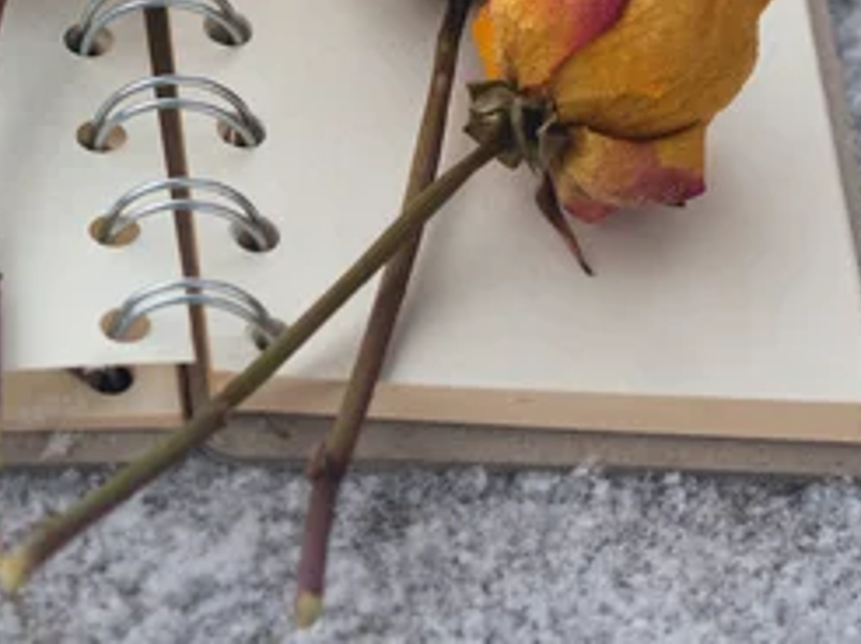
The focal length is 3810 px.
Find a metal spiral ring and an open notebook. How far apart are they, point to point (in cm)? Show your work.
Metal spiral ring: at (187, 201), depth: about 56.0 cm
Open notebook: at (302, 89), depth: about 58.4 cm
Offset in the image plane: about 2.5 cm
Depth offset = 58.4 - 56.0 = 2.4 cm
Total distance = sqrt(offset in the image plane^2 + depth offset^2) = sqrt(2.5^2 + 2.4^2) = 3.5 cm
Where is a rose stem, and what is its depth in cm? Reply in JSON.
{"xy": [383, 306], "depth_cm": 54.9}
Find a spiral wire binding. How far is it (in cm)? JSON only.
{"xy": [169, 85], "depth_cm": 57.9}
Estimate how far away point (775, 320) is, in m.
0.567
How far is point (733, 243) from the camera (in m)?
0.575
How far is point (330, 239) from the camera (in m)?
0.568
